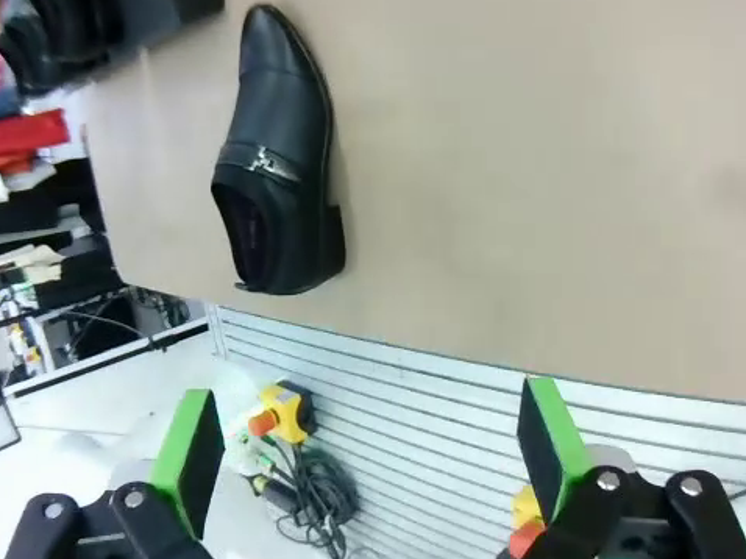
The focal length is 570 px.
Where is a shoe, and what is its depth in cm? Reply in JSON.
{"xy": [272, 169], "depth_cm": 48.0}
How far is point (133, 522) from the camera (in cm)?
8.5
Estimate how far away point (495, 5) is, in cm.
37.0
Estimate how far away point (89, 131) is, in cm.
97.5
